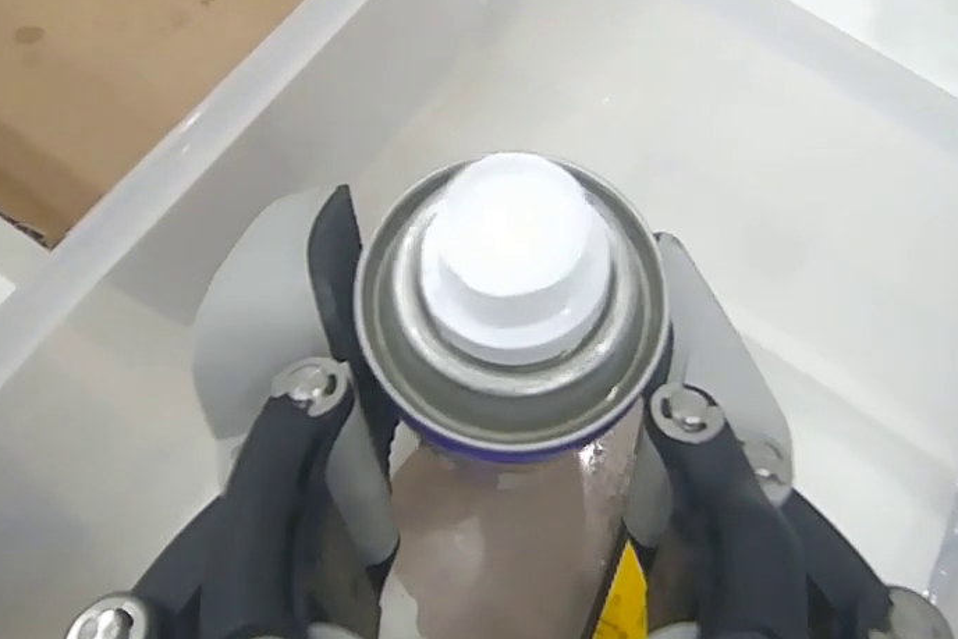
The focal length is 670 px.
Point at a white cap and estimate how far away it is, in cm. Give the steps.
Position in the image: (511, 263)
Endpoints: (475, 357), (559, 166)
Apparent span = √((559 - 475)² + (357 - 166)²) = 209 px
Actual span ≈ 3.0 cm
Distance = focal length · actual span / apparent span = 670 · 3.0 / 209 = 9.6 cm
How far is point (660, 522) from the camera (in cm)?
9.2
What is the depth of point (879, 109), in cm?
11.2
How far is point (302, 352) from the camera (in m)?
0.106
